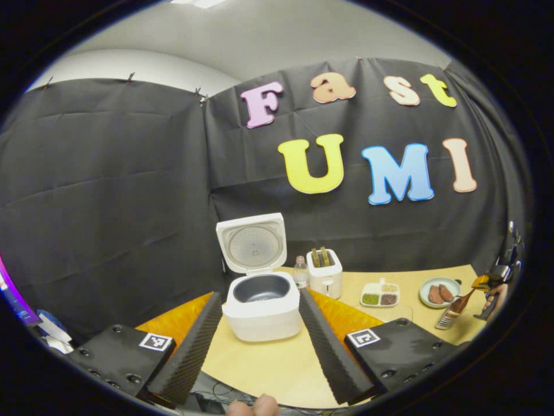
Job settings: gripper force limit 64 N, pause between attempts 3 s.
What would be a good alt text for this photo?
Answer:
A two-jawed gripper faces a table with kitchen items in front of a dark curtain decorated with colourful letters.
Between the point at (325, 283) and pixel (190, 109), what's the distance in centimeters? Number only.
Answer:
151.8
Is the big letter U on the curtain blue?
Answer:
No, it is yellow.
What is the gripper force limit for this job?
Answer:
The gripper force limit is 64 N.
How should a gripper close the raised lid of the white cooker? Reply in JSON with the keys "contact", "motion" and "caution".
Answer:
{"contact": "the front edge of the raised lid", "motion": "swing it forward and down on its hinge, then press gently until it shuts", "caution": "keep the jaws out of the gap between the lid and the body"}
